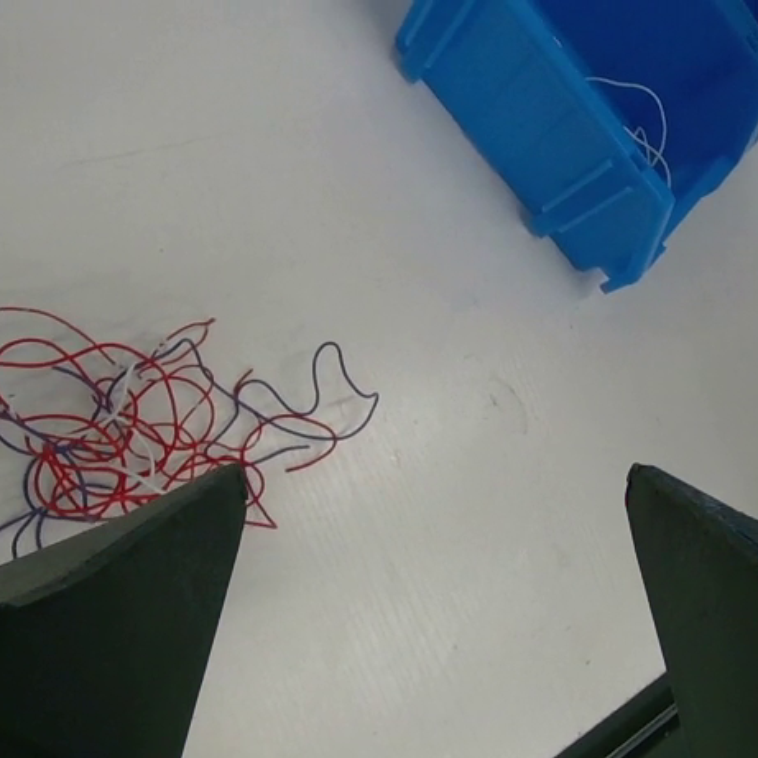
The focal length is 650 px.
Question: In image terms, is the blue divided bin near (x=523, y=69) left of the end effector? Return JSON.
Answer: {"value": false}

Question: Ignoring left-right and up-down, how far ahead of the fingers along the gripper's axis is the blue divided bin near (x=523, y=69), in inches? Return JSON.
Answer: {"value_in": 11.8}

